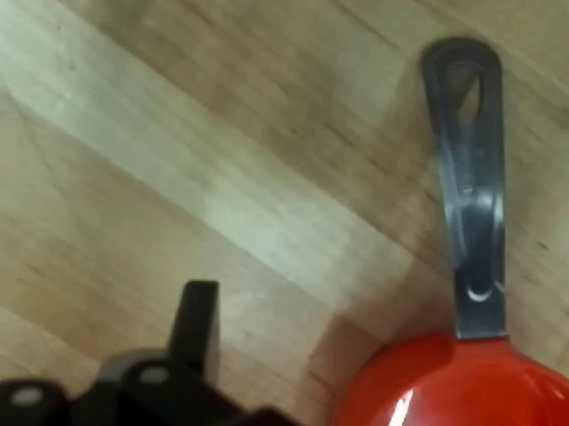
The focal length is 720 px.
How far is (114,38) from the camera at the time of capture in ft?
0.586

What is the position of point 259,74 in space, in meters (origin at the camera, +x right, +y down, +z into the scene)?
(-0.007, -0.035, 0.185)

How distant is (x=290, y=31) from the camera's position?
182mm

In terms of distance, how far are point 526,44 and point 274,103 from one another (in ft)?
0.222

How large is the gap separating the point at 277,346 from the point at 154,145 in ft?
0.225

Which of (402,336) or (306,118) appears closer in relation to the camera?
(306,118)

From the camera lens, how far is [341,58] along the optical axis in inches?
7.29

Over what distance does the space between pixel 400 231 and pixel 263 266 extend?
0.040 meters

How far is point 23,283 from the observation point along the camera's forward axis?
7.72 inches

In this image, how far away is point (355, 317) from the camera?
0.208m

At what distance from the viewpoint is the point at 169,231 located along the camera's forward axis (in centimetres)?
19.5

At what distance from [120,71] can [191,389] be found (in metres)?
0.098

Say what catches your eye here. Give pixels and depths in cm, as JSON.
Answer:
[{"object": "small red cup", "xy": [474, 412], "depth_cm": 21.1}, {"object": "flat metal handle", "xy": [472, 207], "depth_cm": 18.0}]

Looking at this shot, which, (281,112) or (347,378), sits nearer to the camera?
(281,112)

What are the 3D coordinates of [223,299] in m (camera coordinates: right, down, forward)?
(-0.018, 0.025, 0.203)

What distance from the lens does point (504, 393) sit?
20.7 cm

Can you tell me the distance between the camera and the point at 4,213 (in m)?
0.190
